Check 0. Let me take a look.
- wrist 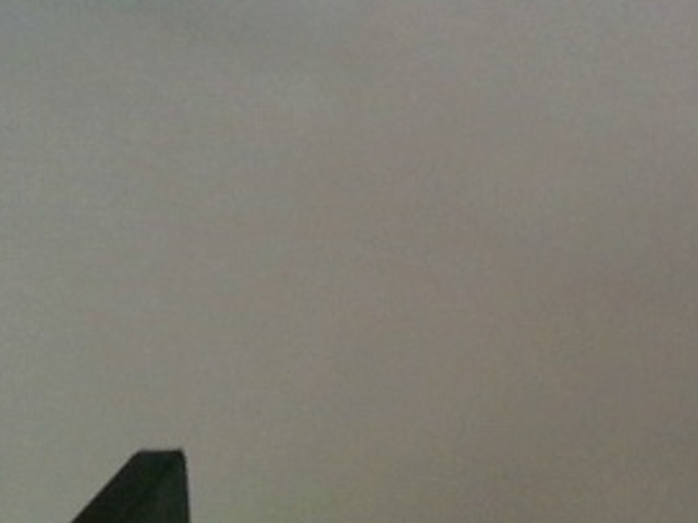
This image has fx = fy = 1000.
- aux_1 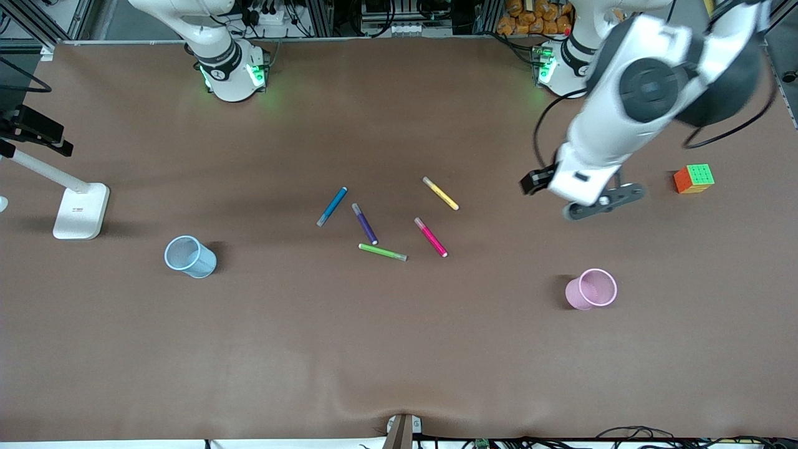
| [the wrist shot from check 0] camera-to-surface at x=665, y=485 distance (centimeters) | 52 |
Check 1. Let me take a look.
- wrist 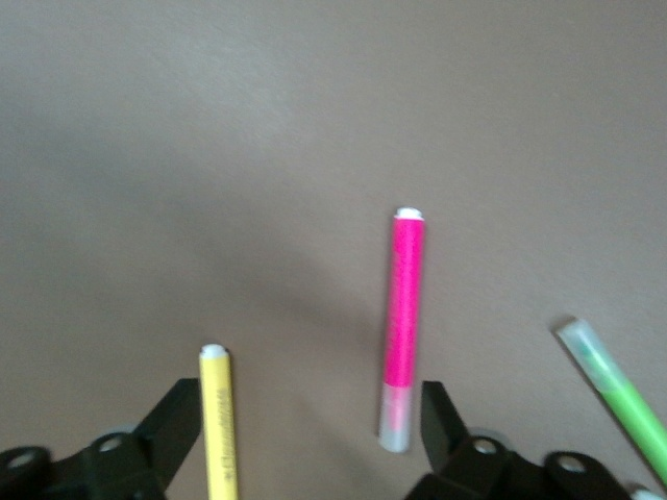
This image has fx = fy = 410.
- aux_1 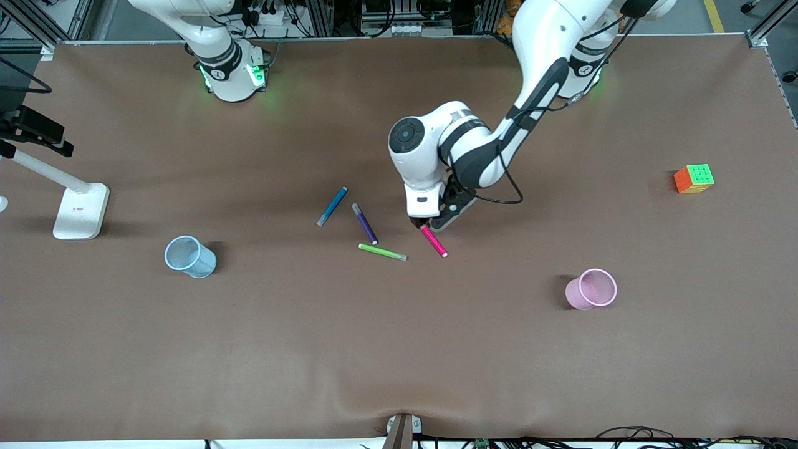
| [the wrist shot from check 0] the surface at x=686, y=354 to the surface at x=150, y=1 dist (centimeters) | 31 |
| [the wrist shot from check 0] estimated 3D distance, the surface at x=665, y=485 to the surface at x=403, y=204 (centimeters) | 20 |
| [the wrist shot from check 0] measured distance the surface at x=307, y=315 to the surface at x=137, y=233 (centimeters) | 10 |
